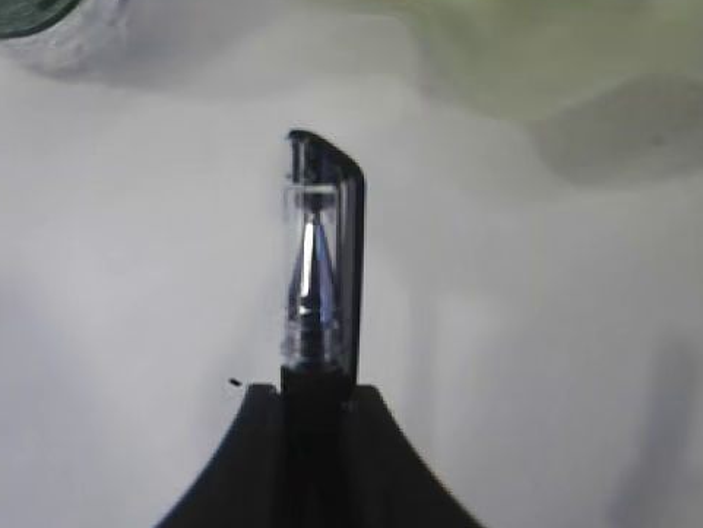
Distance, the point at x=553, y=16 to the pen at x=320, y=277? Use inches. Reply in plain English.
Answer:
Approximately 7.7 in.
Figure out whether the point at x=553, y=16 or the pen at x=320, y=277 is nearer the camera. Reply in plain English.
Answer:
The pen at x=320, y=277.
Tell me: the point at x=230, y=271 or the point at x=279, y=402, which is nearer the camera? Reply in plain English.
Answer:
The nearer one is the point at x=279, y=402.
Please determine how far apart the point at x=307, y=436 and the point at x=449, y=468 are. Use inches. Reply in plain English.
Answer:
It comes to 5.9 in.
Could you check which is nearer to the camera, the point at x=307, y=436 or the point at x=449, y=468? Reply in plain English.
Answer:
Looks like the point at x=307, y=436.
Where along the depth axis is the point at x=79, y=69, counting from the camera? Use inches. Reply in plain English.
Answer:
About 10.6 in from the camera.
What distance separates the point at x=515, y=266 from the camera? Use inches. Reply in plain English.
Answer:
That's 10.0 in.
